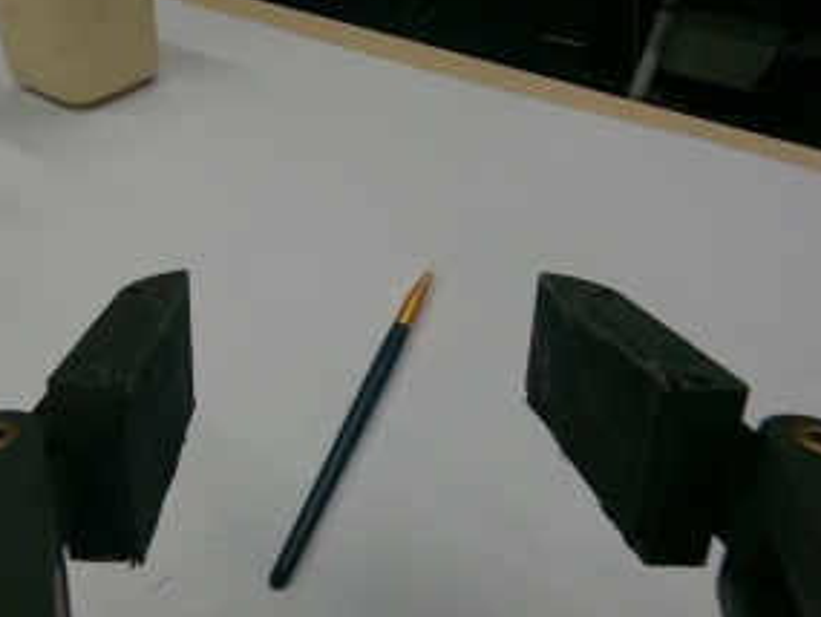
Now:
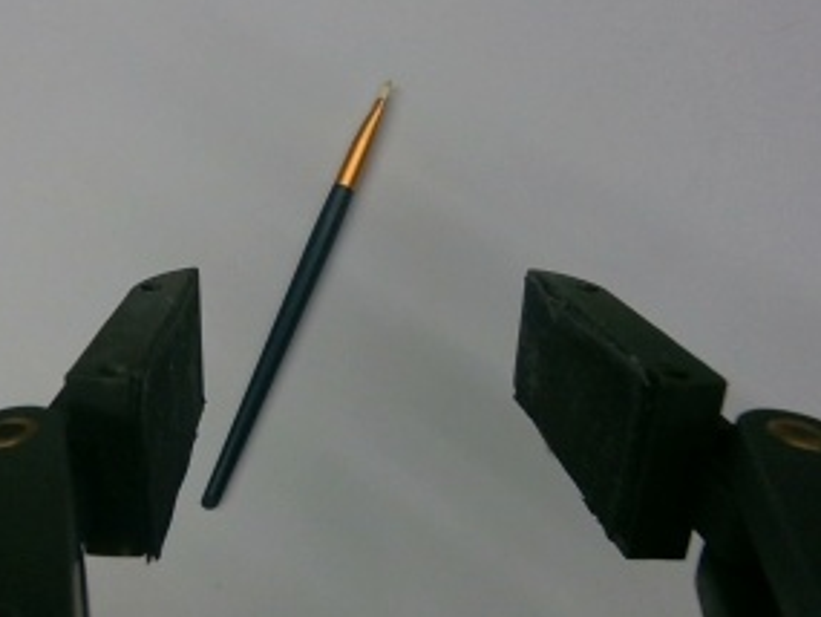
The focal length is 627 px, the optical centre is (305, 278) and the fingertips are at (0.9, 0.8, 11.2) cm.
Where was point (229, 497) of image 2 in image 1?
[295, 580]
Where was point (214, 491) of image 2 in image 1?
[281, 574]
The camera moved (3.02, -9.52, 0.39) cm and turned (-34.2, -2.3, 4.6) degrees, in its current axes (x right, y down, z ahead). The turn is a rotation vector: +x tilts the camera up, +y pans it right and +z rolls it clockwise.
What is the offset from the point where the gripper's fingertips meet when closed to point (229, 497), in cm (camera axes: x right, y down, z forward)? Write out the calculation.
Same point in image 1: (295, 580)
Lens distortion: small
Corrected for the turn = (295, 580) rotated by (34.2, 2.3, -4.6) degrees = (328, 184)
Shift in y = 184 - 497 = -313 px
Pixels from centre = 184 - 278 = -94 px
Depth = (focal length · move down - pixels from centre · move ahead) / shift = (627 · (-9.52) - (-94) · 0.39) / (-313) = (-5969.04 - (-36.66)) / (-313) = -5932.38 / (-313) = 19.0 cm
Right of the camera = (x - centre x) · depth / focal length = (229 - 305) · 19.0 / 627 = -2.3 cm
Down from the camera = (y - centre y) · depth / focal length = (497 - 278) · 19.0 / 627 = 6.6 cm
Offset = (right, down, depth) - fingertips = (-2.3, 6.6, 19.0) - (0.9, 0.8, 11.2) = (-3.2, 5.8, 7.8) cm
Between the fingers? no
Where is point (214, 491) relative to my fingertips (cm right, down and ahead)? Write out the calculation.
Same point in image 1: (281, 574)
Lens distortion: small
Corrected for the turn = (281, 574) rotated by (34.2, 2.3, -4.6) degrees = (315, 180)
Shift in y = 180 - 491 = -311 px
Pixels from centre = 180 - 278 = -98 px
Depth = (focal length · move down - pixels from centre · move ahead) / shift = (627 · (-9.52) - (-98) · 0.39) / (-311) = (-5969.04 - (-38.22)) / (-311) = -5930.82 / (-311) = 19.1 cm
Right of the camera = (x - centre x) · depth / focal length = (214 - 305) · 19.1 / 627 = -2.8 cm
Down from the camera = (y - centre y) · depth / focal length = (491 - 278) · 19.1 / 627 = 6.5 cm
Offset = (right, down, depth) - fingertips = (-2.8, 6.5, 19.1) - (0.9, 0.8, 11.2) = (-3.7, 5.7, 7.9) cm
Between the fingers? no
